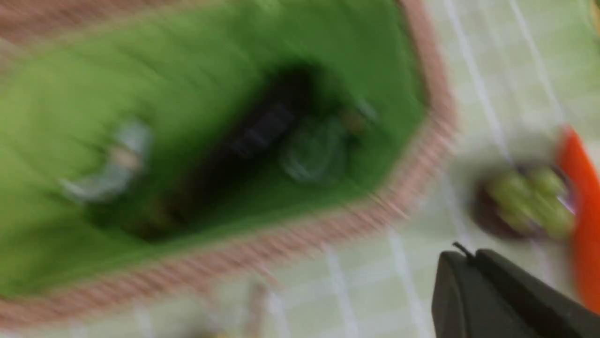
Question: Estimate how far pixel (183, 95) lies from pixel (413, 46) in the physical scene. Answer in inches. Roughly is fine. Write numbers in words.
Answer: six inches

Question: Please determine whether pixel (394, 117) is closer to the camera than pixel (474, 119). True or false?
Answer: true

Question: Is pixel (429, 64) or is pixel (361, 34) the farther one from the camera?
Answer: pixel (361, 34)

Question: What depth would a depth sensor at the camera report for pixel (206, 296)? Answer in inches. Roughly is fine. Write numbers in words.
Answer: twelve inches

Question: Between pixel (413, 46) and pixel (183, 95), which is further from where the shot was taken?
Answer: pixel (183, 95)

